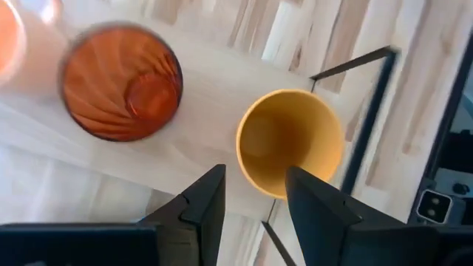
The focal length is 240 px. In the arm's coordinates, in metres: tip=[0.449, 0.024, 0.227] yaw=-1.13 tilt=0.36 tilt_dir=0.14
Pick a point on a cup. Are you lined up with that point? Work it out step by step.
Cup: at (33, 43)
Spot straight below the gripper: (228, 148)
Error right in the image ~ -0.196 m
Error up in the image ~ 0.107 m
Image right, in the arm's axes = (cos(yaw), sin(yaw)) = (cos(-1.13), sin(-1.13)) = (0.427, -0.904)
Image up, in the arm's axes = (-sin(yaw), cos(yaw)) = (0.904, 0.427)
Move = error right * image right + error up * image up = -0.196 * (0.427, -0.904) + 0.107 * (0.904, 0.427) = (0.013, 0.223) m
New position = tip + move = (0.449, 0.024) + (0.013, 0.223) = (0.462, 0.247) m
Length of the move = sqrt(0.013**2 + 0.223**2) = 0.223 m
Lined up (within 0.02 m)? 0.223 >= 0.02, so no
